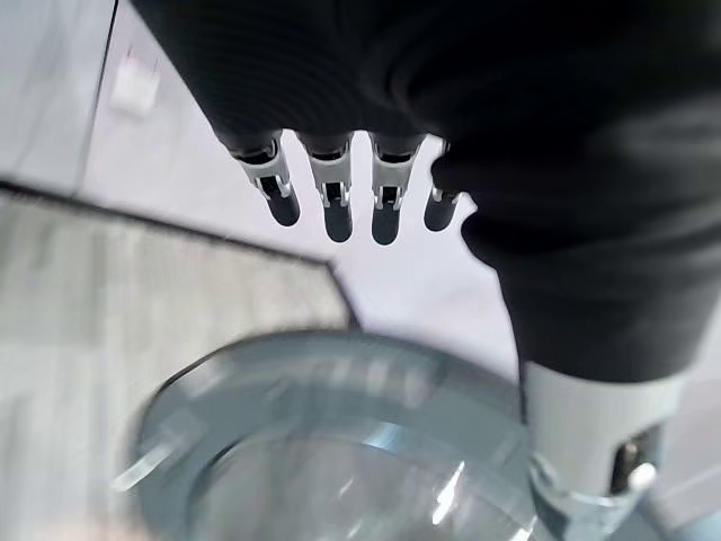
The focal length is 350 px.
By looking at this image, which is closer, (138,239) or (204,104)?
(204,104)

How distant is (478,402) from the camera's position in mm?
233

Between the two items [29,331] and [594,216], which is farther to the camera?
[29,331]

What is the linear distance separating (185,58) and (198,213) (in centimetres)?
100.7

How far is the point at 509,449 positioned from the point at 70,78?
3.199ft

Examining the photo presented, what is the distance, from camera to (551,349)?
7.8 centimetres

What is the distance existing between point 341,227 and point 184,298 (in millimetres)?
754

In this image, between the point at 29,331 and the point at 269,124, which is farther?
the point at 29,331

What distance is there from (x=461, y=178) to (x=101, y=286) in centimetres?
89.2

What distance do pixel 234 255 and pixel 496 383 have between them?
880 mm

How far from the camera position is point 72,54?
2.203ft

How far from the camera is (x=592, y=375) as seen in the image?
76 millimetres

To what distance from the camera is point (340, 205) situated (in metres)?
0.171

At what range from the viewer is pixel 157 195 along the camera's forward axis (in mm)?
899

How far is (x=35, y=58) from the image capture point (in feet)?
2.127

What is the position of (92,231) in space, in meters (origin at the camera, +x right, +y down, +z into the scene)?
(-0.624, -0.135, 0.797)

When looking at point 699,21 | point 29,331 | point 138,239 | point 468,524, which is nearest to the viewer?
point 699,21

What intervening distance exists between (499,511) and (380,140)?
24.0 centimetres

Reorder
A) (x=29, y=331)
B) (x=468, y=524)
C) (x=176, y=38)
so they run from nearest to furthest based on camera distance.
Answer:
(x=176, y=38), (x=468, y=524), (x=29, y=331)

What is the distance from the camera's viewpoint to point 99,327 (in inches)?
27.38

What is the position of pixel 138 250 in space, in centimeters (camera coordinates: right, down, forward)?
(-53.9, -9.5, 82.4)

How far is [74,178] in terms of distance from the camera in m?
0.806

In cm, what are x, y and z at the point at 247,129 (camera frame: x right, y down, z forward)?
(-3.0, -4.0, 8.7)
